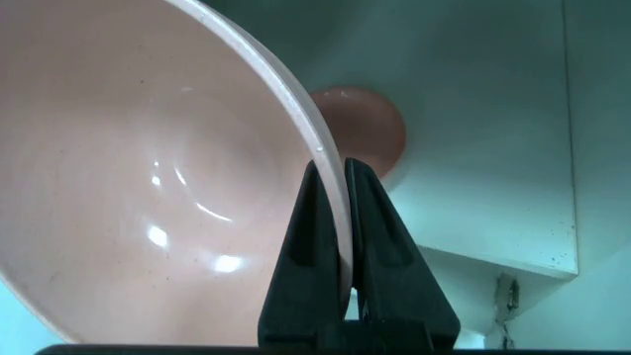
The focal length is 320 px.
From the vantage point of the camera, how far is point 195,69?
142 mm

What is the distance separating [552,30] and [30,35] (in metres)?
0.546

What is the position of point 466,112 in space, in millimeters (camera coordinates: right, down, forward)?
(177, -77, 380)

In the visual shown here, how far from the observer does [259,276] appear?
6.35 inches

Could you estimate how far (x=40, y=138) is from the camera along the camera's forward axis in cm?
15.3

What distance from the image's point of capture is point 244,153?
162mm

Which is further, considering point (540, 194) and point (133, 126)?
point (540, 194)

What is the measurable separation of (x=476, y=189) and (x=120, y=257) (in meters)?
0.302

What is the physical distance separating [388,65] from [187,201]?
374 millimetres

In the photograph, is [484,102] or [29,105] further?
[484,102]

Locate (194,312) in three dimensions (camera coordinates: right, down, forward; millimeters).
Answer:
(-62, 70, 166)

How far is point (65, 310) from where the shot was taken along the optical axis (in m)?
0.156

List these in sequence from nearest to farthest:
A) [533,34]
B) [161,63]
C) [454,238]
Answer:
[161,63] < [454,238] < [533,34]

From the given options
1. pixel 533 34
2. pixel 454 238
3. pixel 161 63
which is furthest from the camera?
pixel 533 34

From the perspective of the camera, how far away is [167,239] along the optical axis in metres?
0.178

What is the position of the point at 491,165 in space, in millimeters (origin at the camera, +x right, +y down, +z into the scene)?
(180, -12, 331)

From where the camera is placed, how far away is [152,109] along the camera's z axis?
0.163 m

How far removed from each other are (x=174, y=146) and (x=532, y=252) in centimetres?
28.7

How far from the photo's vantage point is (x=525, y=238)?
0.918ft

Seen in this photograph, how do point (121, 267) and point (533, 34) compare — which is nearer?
point (121, 267)

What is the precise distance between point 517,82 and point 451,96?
79 mm

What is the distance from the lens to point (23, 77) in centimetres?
14.0

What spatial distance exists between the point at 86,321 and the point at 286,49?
1.568 feet
